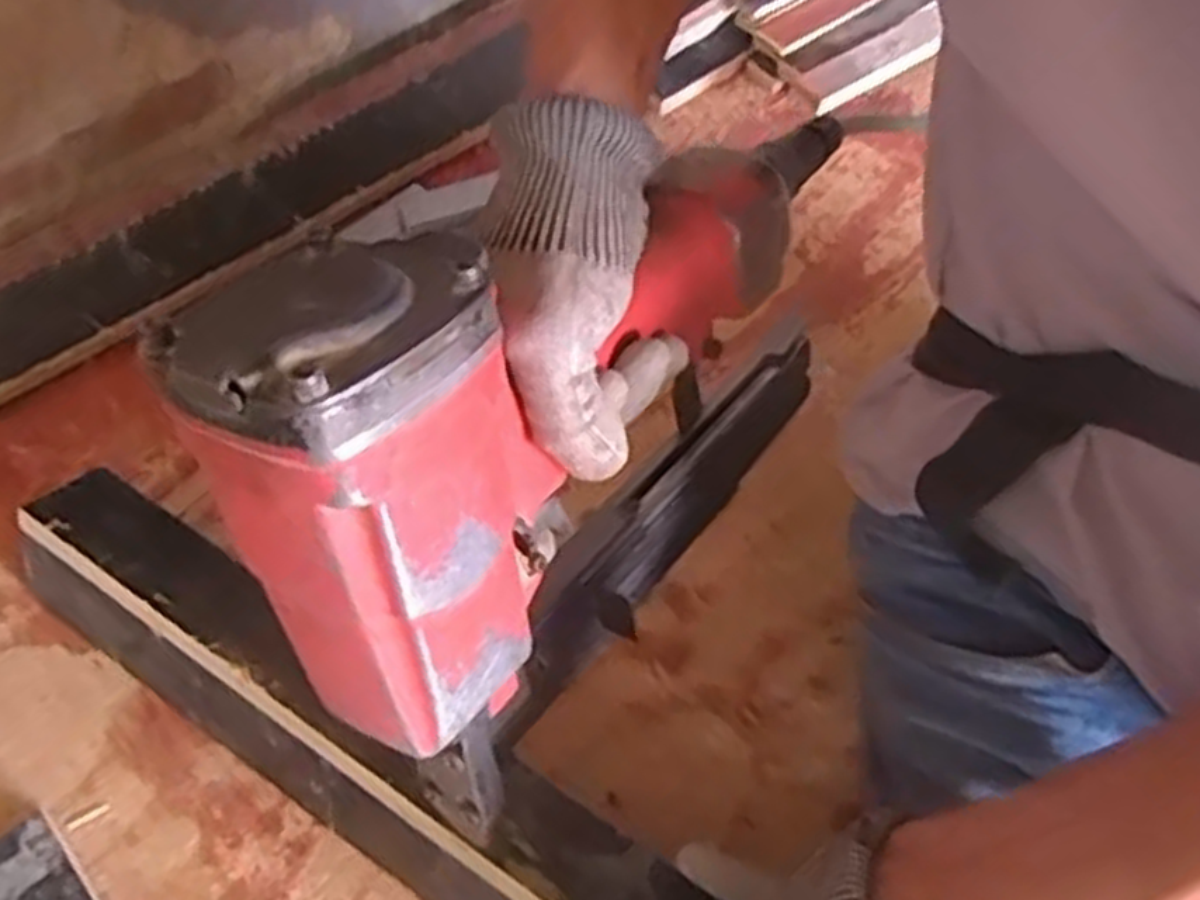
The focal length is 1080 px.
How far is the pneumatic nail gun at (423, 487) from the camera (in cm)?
41.7
